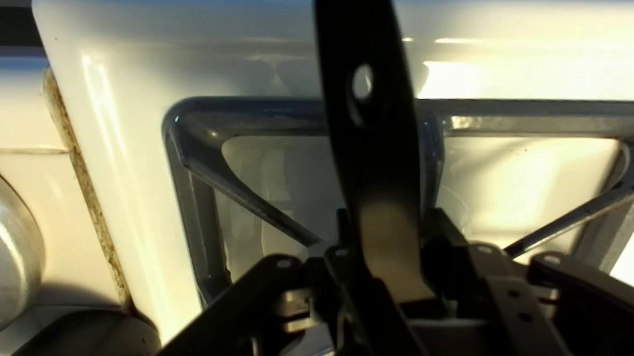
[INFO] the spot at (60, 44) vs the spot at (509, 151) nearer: spot at (60, 44)
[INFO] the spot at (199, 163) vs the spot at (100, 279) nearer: spot at (199, 163)
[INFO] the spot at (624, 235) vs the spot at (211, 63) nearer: spot at (211, 63)
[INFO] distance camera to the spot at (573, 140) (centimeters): 22.4
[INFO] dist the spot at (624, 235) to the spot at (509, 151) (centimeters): 8.3
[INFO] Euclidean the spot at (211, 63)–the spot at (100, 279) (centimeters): 15.9
